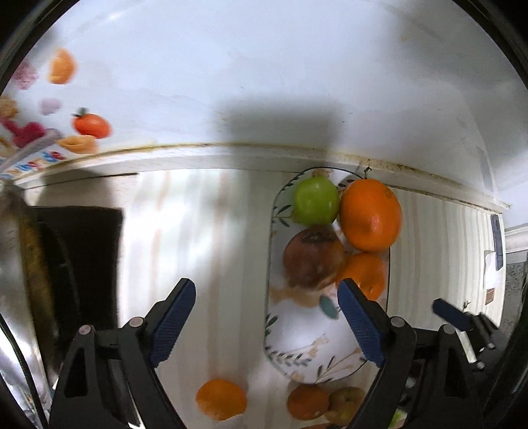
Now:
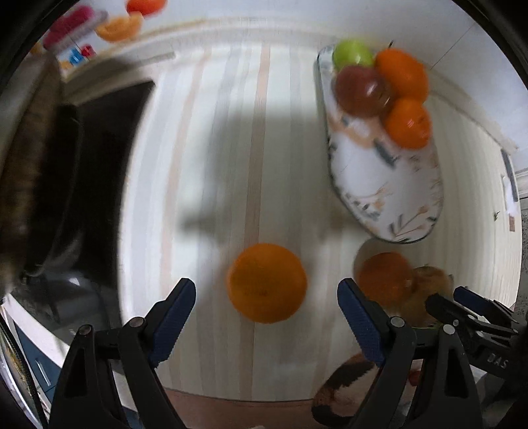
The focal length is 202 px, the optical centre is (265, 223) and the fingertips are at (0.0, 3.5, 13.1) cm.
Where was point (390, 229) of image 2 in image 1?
[317, 371]
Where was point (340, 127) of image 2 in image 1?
[284, 294]
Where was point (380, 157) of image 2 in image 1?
[323, 313]
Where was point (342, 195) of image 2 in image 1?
[274, 358]
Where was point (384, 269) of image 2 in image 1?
[301, 402]
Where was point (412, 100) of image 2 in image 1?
[371, 256]
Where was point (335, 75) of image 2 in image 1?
[284, 250]
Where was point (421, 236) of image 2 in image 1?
[346, 375]
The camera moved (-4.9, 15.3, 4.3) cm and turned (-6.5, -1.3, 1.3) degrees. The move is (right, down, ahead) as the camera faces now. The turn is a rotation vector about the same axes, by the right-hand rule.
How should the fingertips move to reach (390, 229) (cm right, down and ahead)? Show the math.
Same point in image 1: (317, 371)
Lens distortion: too large to triangulate
Depth by eye ≈ 17.0 cm
Right of the camera ≈ 12.1 cm
Down from the camera ≈ 0.6 cm
From the fingertips = (right, down, depth) - fingertips = (12.1, 0.6, 17.0) - (0.0, 3.5, 13.1) = (12.1, -2.9, 3.9) cm
If I closed now, would that point be between the fingertips? no
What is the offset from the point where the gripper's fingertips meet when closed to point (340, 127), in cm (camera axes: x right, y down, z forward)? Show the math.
Same point in image 1: (284, 294)
Lens distortion: too large to triangulate
Depth by eye ≈ 18.5 cm
Right of the camera ≈ 7.9 cm
Down from the camera ≈ -10.2 cm
From the fingertips = (right, down, depth) - fingertips = (7.9, -10.2, 18.5) - (0.0, 3.5, 13.1) = (7.9, -13.7, 5.4) cm
If I closed now, would that point be between the fingertips? no
